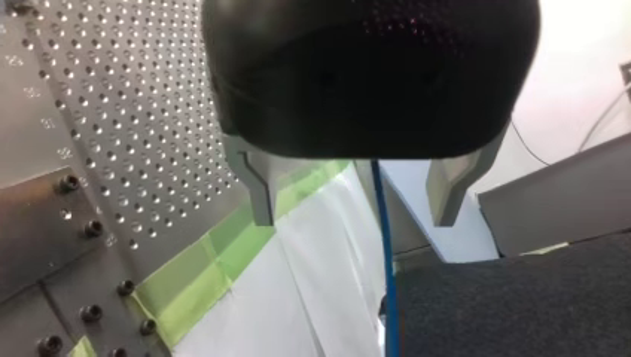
From the lens, point (x=78, y=214) is about 267mm away.
Point (x=200, y=253) is at a depth of 365mm.
The camera is separated from point (x=58, y=213) by 256mm.
Point (x=104, y=250) has a depth from the camera of 281mm.
Point (x=569, y=49) lies at a distance from point (x=104, y=250) of about 1391mm.
In this image, the depth of point (x=219, y=228) is roughly 400mm.
In camera coordinates, point (x=569, y=49) has a depth of 1295mm.
